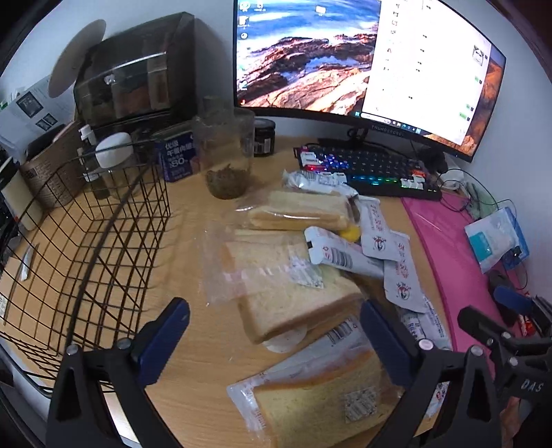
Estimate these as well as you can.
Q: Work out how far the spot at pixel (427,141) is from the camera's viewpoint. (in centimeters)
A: 31.5
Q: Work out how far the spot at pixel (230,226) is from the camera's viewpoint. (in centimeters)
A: 26.5
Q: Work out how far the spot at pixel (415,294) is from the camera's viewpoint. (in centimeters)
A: 18.3
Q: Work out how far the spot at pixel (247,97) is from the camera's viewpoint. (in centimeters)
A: 28.1
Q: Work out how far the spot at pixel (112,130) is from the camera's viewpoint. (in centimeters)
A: 28.9
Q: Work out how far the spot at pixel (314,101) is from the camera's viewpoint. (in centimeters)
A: 28.6
